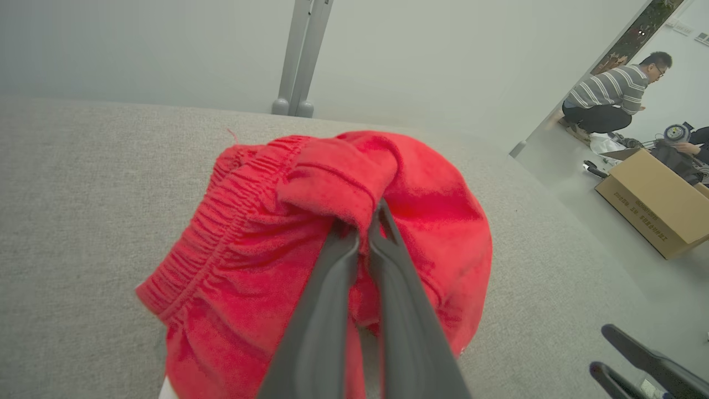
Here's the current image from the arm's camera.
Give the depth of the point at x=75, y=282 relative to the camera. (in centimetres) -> It's 16cm away.
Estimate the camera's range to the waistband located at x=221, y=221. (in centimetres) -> Somewhere near 11cm.
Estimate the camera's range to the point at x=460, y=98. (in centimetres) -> Roughly 90cm.
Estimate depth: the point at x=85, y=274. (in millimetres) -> Approximately 168mm.
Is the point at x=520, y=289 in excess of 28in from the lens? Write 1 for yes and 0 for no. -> 0
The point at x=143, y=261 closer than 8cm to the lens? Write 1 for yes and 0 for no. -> 0
